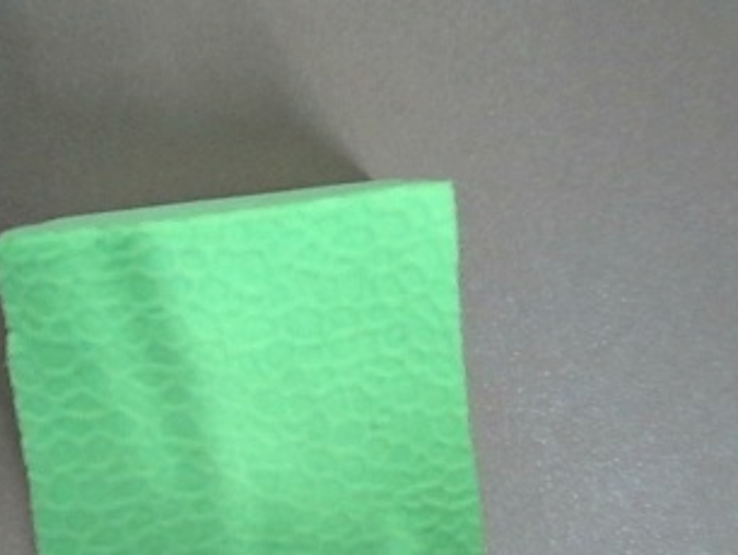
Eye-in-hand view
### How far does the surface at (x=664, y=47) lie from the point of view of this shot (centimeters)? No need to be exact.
19 centimeters

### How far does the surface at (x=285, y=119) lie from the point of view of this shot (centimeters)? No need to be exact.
18 centimeters

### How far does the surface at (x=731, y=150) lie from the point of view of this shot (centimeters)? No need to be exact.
19 centimeters

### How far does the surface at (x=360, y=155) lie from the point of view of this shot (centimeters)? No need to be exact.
18 centimeters

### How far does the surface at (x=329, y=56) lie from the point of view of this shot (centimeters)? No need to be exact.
18 centimeters

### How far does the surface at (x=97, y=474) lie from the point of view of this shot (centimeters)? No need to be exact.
12 centimeters

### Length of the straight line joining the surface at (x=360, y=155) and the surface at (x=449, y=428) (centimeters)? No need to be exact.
7 centimeters

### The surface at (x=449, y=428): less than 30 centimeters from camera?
yes

